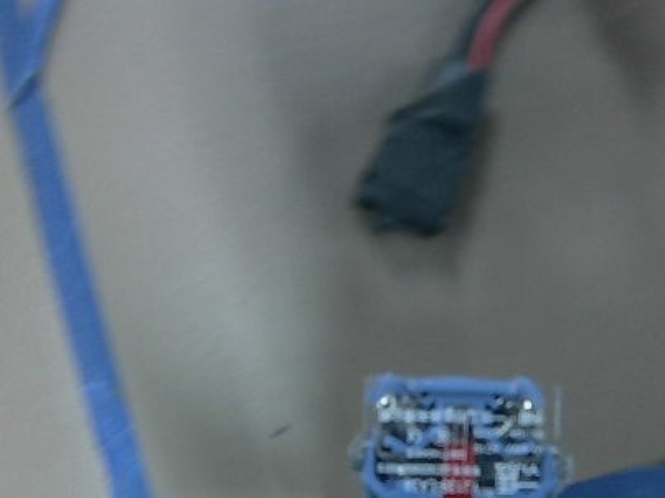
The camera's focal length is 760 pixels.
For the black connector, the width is 0.02 m.
